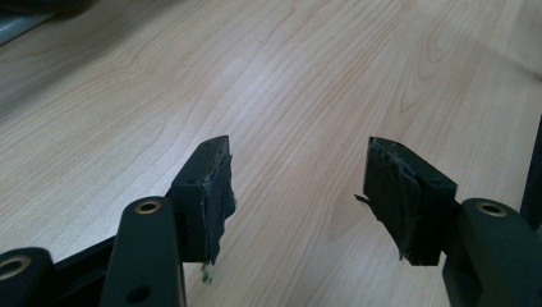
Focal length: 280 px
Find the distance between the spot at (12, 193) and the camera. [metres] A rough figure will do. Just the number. 0.14
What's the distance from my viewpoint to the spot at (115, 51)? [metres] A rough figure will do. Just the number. 0.19
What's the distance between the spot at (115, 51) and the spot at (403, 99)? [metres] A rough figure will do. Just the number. 0.23
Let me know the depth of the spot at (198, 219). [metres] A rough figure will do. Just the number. 0.07
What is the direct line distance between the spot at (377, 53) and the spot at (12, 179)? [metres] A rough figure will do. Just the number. 0.28
